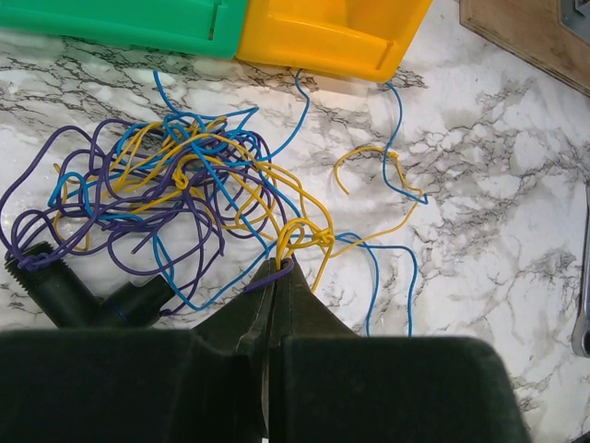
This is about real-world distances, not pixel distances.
- Any idea how far the spot at column 511, row 29 is from the spot at column 132, row 198?
- 42.4 centimetres.
- Could you work out the distance between the spot at column 552, row 159 and the spot at column 517, row 189?
- 9.3 centimetres.
- How far away from the viewer does the spot at column 517, row 189 sit?
- 39.0 centimetres.
- Given 10 centimetres, is the spot at column 416, row 313 nearer the camera than that?
- No.
- Distance from camera to the spot at column 132, row 198: does it exceed 12 centimetres?
- Yes.
- The spot at column 511, row 29 or the spot at column 87, row 148, which one's closer?
- The spot at column 87, row 148.
- how much behind the spot at column 269, row 91 is the spot at column 552, row 159
- 18.8 centimetres.
- How far would I have to move to get from the spot at column 87, row 148 to the spot at column 416, row 313 in a straight line?
- 26.4 centimetres.
